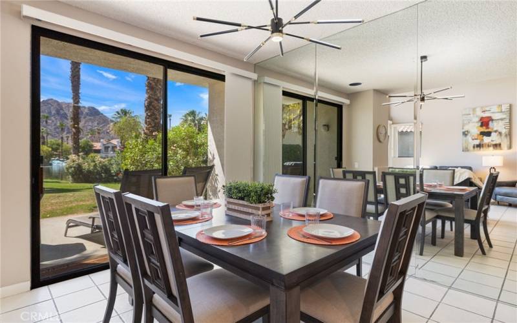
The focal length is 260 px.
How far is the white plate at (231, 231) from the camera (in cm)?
134.8
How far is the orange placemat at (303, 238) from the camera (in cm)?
127.0
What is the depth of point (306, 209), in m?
1.836
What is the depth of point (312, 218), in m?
1.535
